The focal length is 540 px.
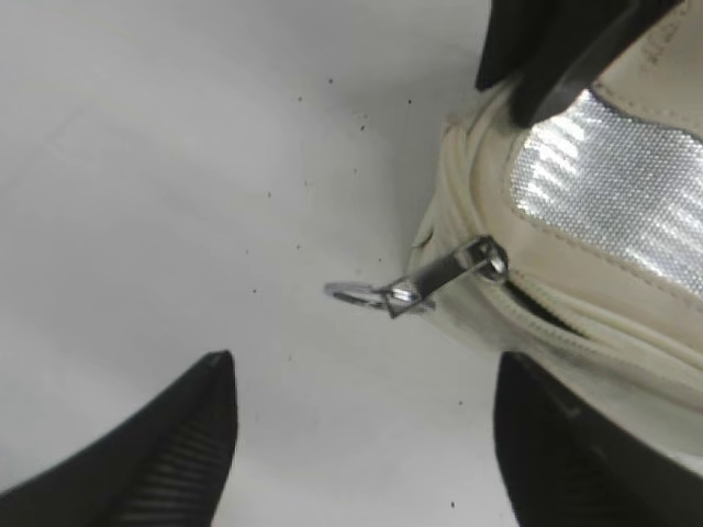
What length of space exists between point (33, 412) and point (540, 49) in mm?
252

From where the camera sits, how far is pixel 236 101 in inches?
10.93

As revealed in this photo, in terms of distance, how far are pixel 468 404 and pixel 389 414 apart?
0.036 meters

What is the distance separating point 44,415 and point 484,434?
0.198 meters

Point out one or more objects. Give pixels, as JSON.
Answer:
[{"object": "zipper", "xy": [417, 288]}]

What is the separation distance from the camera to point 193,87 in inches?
11.01

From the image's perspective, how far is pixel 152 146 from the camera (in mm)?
273

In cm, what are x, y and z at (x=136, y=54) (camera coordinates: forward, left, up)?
(28.4, 11.2, 10.0)

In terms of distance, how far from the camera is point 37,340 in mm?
253

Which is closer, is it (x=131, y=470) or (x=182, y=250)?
(x=131, y=470)

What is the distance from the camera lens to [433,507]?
0.235 metres

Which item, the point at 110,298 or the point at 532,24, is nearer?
the point at 532,24

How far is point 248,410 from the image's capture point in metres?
0.245

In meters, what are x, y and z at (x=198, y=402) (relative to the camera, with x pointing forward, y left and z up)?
(0.096, 0.027, -0.028)

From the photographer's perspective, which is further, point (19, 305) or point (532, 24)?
point (19, 305)

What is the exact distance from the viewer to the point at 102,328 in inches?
9.99

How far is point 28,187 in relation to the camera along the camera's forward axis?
0.269m

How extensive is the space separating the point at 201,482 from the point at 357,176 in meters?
0.189
